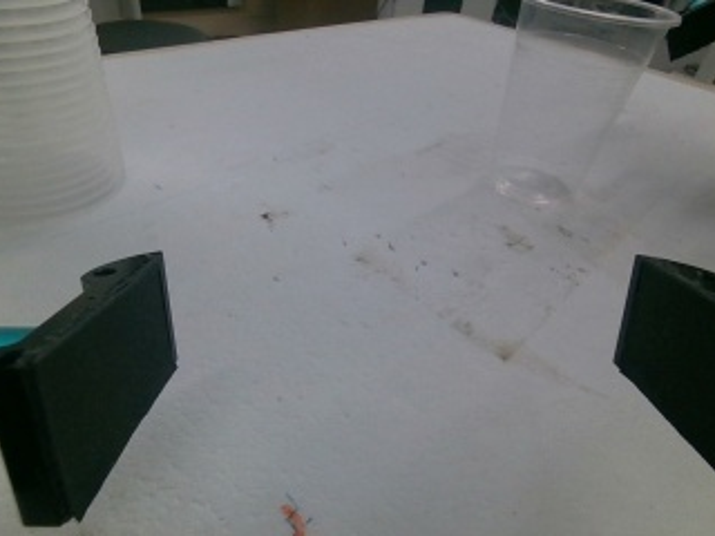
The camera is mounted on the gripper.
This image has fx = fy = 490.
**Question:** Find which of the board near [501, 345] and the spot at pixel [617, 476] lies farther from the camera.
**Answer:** the board near [501, 345]

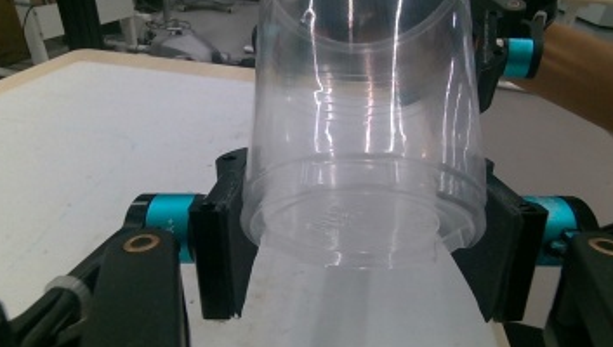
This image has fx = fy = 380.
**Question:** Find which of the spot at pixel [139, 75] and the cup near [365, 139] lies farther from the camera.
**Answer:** the spot at pixel [139, 75]

